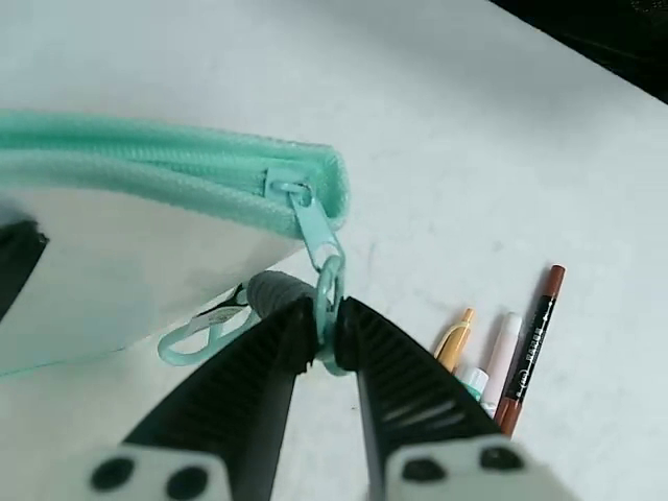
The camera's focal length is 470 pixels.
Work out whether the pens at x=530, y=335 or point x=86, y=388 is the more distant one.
pens at x=530, y=335
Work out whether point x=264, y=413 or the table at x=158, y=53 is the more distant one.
table at x=158, y=53
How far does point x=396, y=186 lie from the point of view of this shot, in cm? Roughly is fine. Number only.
32
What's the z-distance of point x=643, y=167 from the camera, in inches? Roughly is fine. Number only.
14
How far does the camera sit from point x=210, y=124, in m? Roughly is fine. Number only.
0.31
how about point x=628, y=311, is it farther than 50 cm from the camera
no
